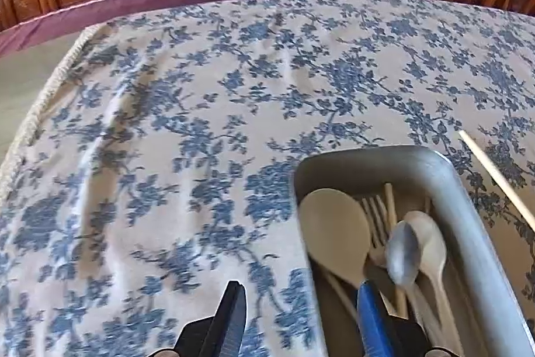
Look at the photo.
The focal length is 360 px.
Query: Would a person carrying the metal spoon seen at column 404, row 254 over to the metal tray seen at column 490, row 266 have to move it toward the right or the left side of the photo?
Result: Right
Query: Please say whether the metal tray seen at column 490, row 266 appears left or right of the pale serving spoon seen at column 339, row 236 in the photo.
Result: Right
